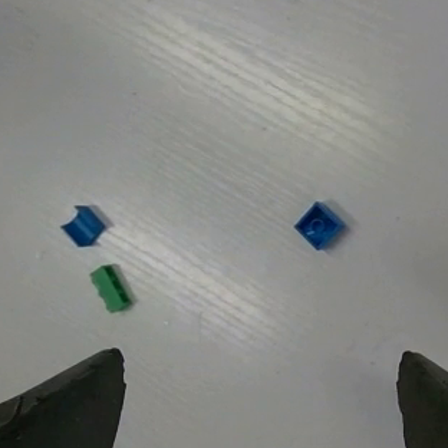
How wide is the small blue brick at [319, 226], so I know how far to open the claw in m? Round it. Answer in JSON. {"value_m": 0.02}
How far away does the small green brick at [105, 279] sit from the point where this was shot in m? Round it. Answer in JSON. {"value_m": 0.30}
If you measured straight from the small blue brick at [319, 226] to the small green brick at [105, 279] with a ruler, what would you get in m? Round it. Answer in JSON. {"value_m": 0.12}
